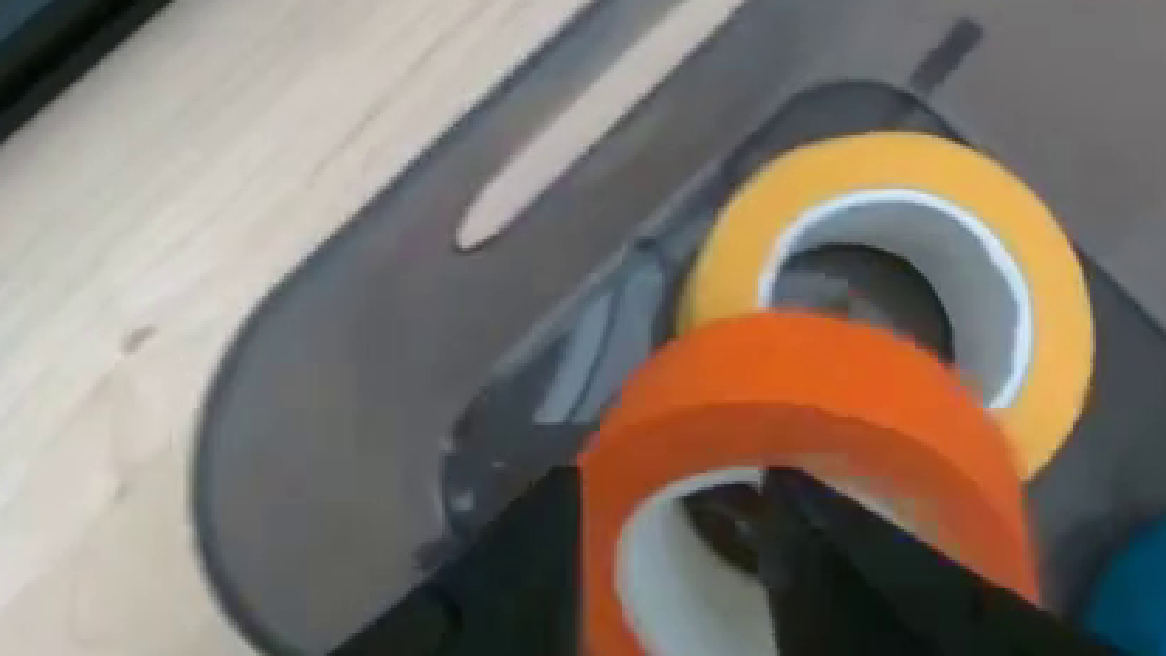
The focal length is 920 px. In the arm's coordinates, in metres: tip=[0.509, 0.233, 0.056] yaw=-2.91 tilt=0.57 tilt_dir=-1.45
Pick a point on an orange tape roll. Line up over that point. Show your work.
Orange tape roll: at (809, 392)
Going straight down, the gripper lands at: (669, 498)
Error right in the image ≈ 0.014 m
Error up in the image ≈ 0.011 m
Image right, in the arm's axes = (cos(yaw), sin(yaw)) = (cos(-2.91), sin(-2.91)) = (-0.973, -0.230)
Image up, in the arm's axes = (-sin(yaw), cos(yaw)) = (0.230, -0.973)
Move = error right * image right + error up * image up = 0.014 * (-0.973, -0.230) + 0.011 * (0.230, -0.973) = (-0.011, -0.014) m
New position = tip + move = (0.509, 0.233) + (-0.011, -0.014) = (0.498, 0.219) m
Distance to move = sqrt((-0.011)^2 + (-0.014)^2) = 0.018 m
Lined up before the move (within 0.02 m)? 0.018 < 0.02, so yes
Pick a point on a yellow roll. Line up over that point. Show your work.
Yellow roll: at (916, 246)
Going straight down, the gripper lands at: (669, 498)
Error right in the image ≈ 0.045 m
Error up in the image ≈ 0.041 m
Image right, in the arm's axes = (cos(yaw), sin(yaw)) = (cos(-2.91), sin(-2.91)) = (-0.973, -0.230)
Image up, in the arm's axes = (-sin(yaw), cos(yaw)) = (0.230, -0.973)
Move = error right * image right + error up * image up = 0.045 * (-0.973, -0.230) + 0.041 * (0.230, -0.973) = (-0.034, -0.050) m
New position = tip + move = (0.509, 0.233) + (-0.034, -0.050) = (0.475, 0.183) m
Distance to move = sqrt((-0.034)^2 + (-0.050)^2) = 0.060 m
Lined up before the move (within 0.02 m)? 0.060 >= 0.02, so no
